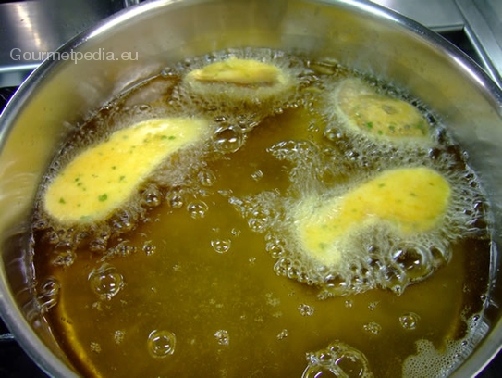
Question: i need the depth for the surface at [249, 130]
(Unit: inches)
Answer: 17.1 in

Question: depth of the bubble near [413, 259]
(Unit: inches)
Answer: 15.2 in

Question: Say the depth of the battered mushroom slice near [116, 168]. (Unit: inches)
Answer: 16.4 in

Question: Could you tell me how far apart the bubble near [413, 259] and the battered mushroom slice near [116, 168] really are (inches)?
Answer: 6.0 in

